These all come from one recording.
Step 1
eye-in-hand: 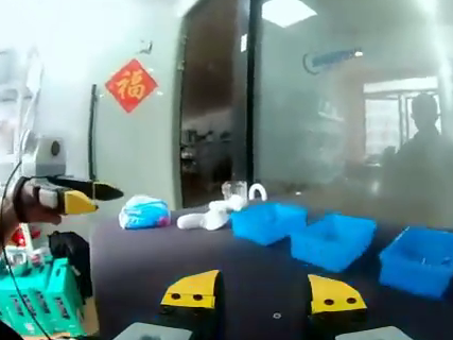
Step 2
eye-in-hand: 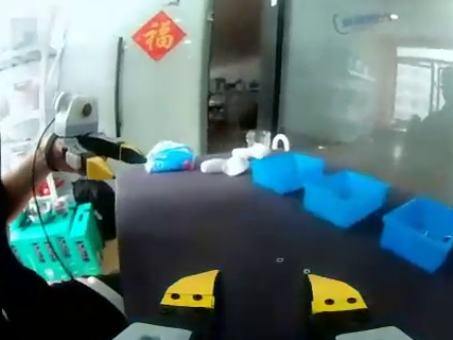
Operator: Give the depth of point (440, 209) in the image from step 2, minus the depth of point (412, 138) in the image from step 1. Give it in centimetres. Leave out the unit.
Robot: -17.3
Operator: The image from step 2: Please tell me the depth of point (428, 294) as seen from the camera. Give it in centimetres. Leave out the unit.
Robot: 15.9
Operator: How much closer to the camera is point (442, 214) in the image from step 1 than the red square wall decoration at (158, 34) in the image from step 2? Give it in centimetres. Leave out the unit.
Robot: 113.3
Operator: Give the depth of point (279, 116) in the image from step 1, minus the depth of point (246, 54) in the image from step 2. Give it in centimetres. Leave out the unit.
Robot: -39.4
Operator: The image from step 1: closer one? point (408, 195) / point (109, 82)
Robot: point (408, 195)
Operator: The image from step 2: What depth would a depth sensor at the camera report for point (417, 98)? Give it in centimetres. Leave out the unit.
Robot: 42.8
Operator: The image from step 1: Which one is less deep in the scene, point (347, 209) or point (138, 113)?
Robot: point (347, 209)
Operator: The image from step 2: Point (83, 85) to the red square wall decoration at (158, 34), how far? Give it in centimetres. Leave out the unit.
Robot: 72.0
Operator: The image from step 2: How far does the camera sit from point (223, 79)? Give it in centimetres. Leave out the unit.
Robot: 159.3
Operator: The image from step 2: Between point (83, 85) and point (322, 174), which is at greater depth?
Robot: point (83, 85)
